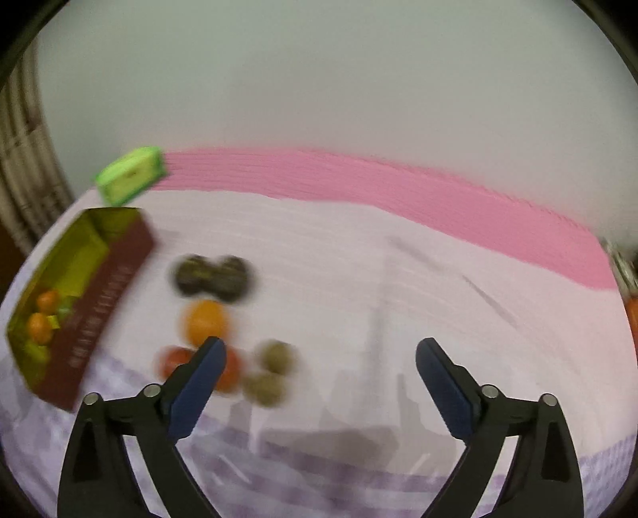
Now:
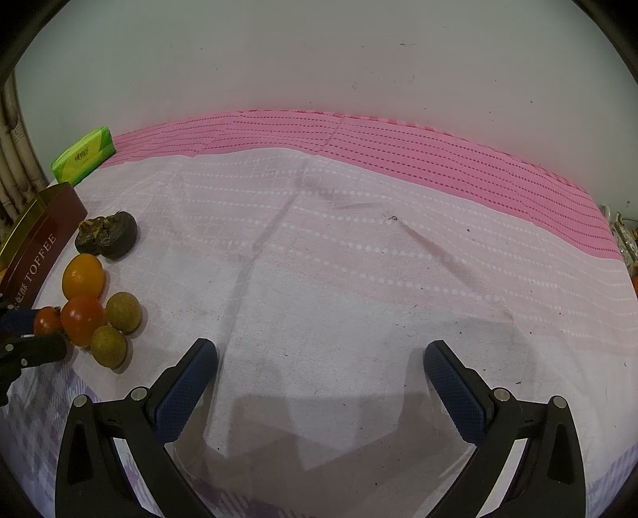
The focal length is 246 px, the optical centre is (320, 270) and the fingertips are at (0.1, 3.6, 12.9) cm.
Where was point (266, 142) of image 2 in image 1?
[348, 194]
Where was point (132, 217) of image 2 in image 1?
[250, 264]
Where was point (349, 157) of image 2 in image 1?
[419, 217]
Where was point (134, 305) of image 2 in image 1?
[294, 352]
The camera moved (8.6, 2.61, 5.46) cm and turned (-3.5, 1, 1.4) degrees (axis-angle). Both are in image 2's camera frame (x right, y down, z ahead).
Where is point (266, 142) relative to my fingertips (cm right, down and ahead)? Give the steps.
Match in image 1: (348, 194)
Lens distortion: too large to triangulate
Depth ≈ 24.0 cm
Right of the camera ≈ -5.9 cm
Down from the camera ≈ -14.1 cm
From the fingertips = (right, down, depth) - fingertips = (-5.9, -14.1, 24.0) - (0.1, 3.6, 12.9) = (-6.0, -17.7, 11.1) cm
Between the fingers? no
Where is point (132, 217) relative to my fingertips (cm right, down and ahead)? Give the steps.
Match in image 1: (250, 264)
Lens distortion: too large to triangulate
Depth ≈ 15.2 cm
Right of the camera ≈ -15.1 cm
Down from the camera ≈ -4.2 cm
From the fingertips = (right, down, depth) - fingertips = (-15.1, -4.2, 15.2) - (0.1, 3.6, 12.9) = (-15.2, -7.8, 2.3) cm
Between the fingers? no
